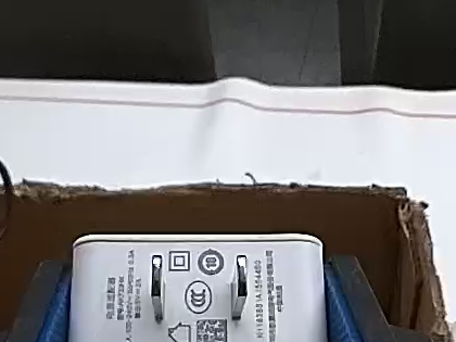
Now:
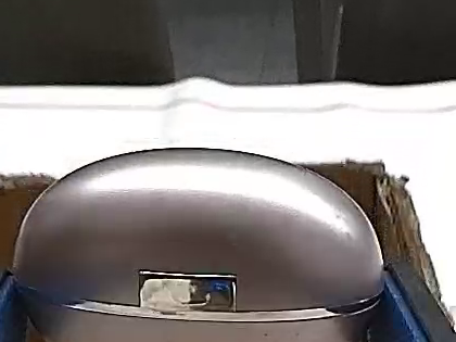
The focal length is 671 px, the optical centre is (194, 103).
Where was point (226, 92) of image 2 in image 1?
[265, 91]
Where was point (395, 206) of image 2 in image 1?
[414, 231]
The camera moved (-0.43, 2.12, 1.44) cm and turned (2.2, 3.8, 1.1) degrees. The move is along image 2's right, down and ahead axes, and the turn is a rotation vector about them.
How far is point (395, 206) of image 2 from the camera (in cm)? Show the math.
Same point in image 1: (414, 231)
Lens distortion: too large to triangulate
Depth by eye ~ 20.4 cm
